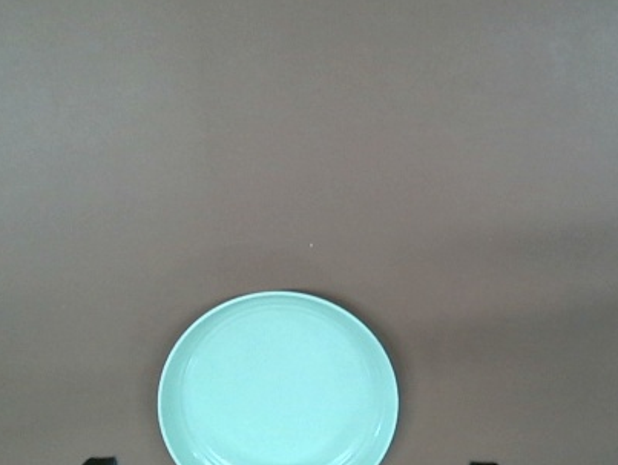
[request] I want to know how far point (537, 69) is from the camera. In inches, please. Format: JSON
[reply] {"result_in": 18.4}
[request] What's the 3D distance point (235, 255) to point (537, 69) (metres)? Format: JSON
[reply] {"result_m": 0.285}
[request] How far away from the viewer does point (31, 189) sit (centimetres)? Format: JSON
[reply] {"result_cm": 48.9}
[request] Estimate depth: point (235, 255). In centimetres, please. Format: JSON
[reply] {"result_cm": 49.3}
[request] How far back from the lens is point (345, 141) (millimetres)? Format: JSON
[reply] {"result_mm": 479}
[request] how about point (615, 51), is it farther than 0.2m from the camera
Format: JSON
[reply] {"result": true}
